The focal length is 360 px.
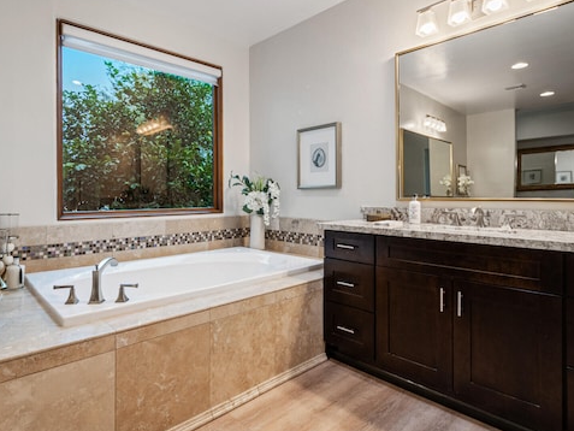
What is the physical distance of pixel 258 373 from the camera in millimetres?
2075

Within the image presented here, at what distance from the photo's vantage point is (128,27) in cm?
276

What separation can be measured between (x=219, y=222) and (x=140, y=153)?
1006 mm

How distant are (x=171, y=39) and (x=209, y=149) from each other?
1.06 meters

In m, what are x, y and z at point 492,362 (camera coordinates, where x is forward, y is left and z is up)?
(1.82, -0.97, -0.70)

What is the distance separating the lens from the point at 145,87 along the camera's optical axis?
3009 millimetres

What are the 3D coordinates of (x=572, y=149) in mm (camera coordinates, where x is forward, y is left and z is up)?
(2027, -1495, 350)

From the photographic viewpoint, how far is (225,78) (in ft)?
11.6

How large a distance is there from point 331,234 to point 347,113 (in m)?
1.10

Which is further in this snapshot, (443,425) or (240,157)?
(240,157)

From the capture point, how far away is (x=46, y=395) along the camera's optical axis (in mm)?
1277

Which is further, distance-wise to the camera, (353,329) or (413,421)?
(353,329)

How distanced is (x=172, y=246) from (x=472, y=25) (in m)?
2.74

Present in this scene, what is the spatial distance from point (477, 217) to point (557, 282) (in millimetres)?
720

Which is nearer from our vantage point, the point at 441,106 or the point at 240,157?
the point at 441,106

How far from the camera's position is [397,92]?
104 inches

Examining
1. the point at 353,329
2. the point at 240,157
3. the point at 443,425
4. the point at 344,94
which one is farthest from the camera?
the point at 240,157

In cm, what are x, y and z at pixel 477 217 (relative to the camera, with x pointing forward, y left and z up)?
(231, -116, -1)

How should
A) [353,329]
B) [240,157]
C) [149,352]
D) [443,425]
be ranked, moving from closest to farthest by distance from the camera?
[149,352] < [443,425] < [353,329] < [240,157]

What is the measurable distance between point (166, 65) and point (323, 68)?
139cm

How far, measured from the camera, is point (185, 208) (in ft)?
10.9

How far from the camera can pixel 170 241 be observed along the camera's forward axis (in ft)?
10.1

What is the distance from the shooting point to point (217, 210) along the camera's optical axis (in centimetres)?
354
